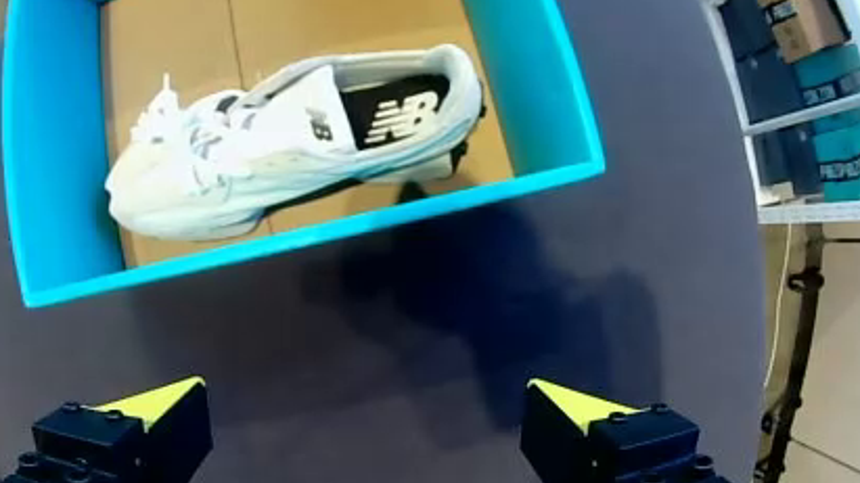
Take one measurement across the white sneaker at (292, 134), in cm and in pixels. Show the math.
Physical size ≈ 8.3 cm
Edge pixels: (281, 70), (304, 198)
Size in pixels = √((304 − 281)² + (198 − 70)²) = 130 px
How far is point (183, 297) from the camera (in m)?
0.362
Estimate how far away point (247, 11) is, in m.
0.359
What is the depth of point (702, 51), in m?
0.365
